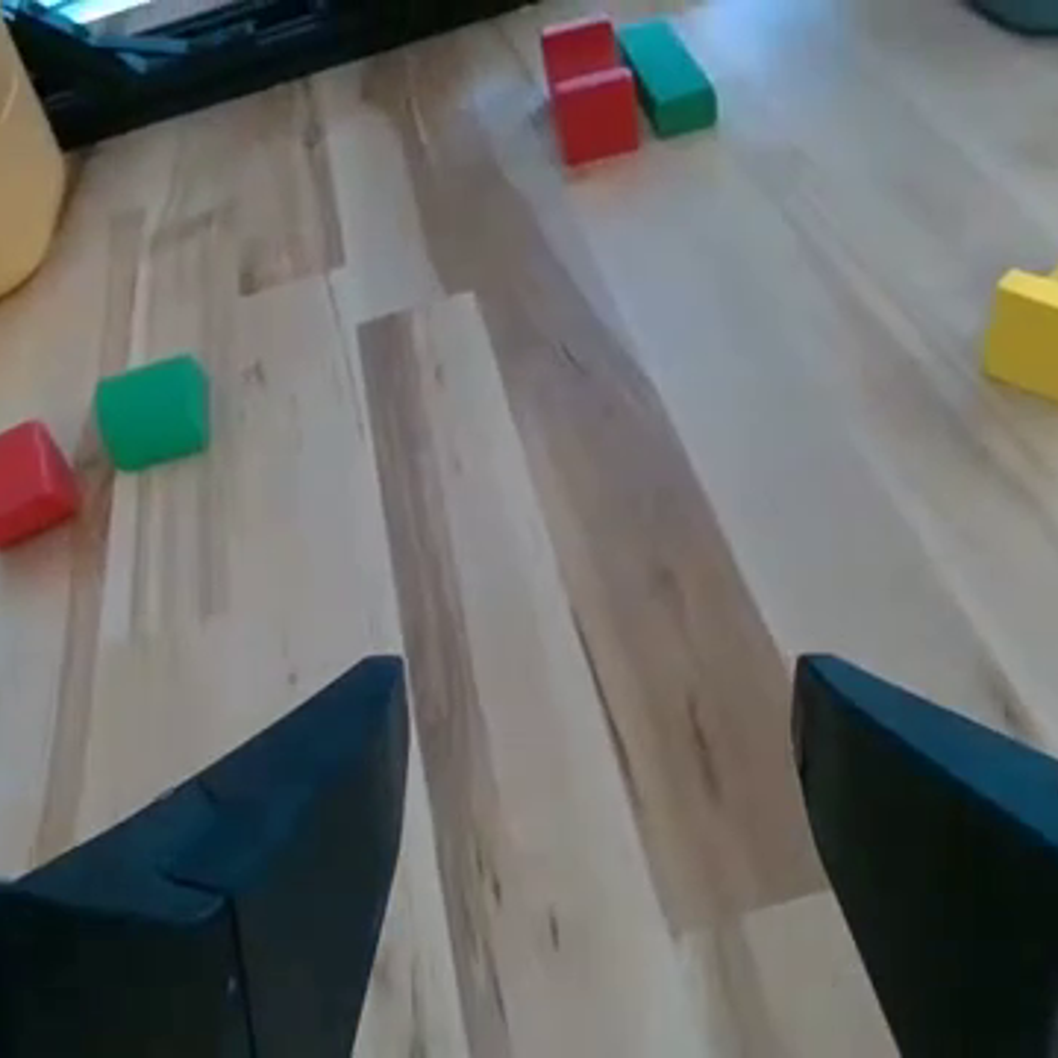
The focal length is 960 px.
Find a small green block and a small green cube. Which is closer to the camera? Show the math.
Small green block: at (674, 86), depth ≈ 37.0 cm
Small green cube: at (154, 398), depth ≈ 31.1 cm
Depths: 31.1 < 37.0
Closer to the camera: small green cube
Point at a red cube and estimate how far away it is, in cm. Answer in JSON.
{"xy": [16, 486], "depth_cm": 29.2}
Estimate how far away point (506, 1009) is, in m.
0.19
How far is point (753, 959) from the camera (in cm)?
18.5
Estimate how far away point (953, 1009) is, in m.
0.07
